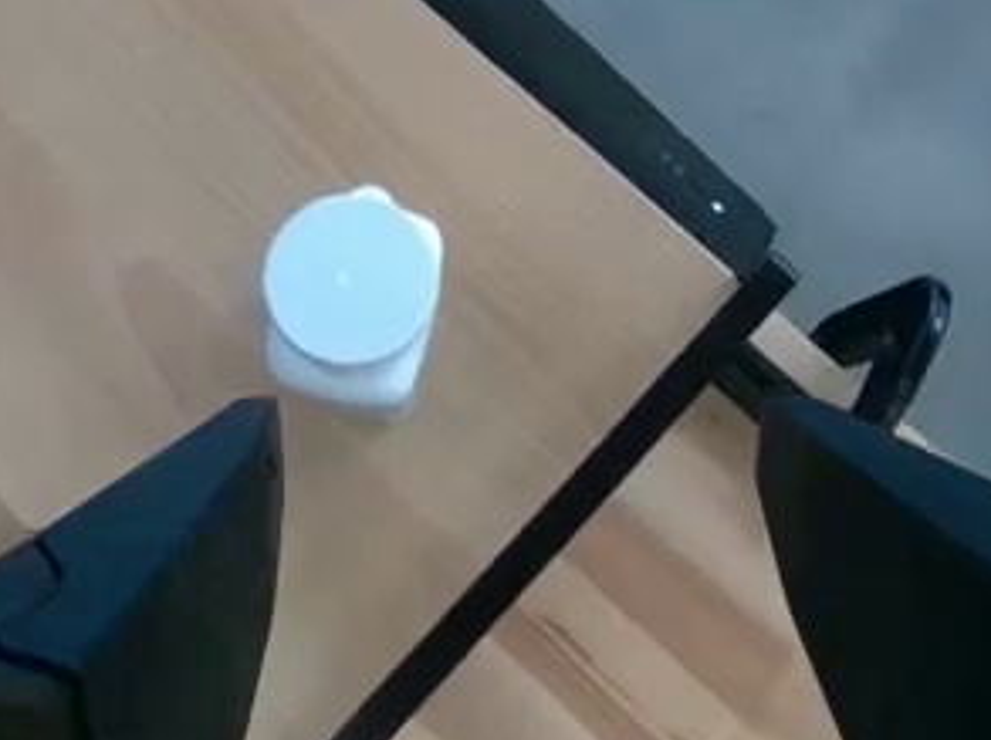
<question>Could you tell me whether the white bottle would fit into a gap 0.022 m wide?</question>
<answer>No.</answer>
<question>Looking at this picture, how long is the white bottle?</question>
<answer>Approximately 0.053 m.</answer>
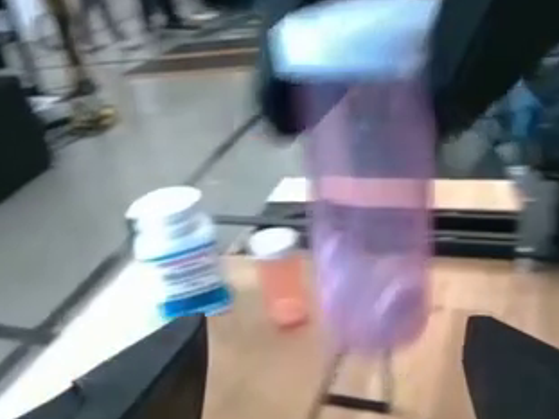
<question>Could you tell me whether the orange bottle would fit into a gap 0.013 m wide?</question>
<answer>No.</answer>
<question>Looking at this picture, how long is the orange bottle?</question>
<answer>Approximately 0.065 m.</answer>
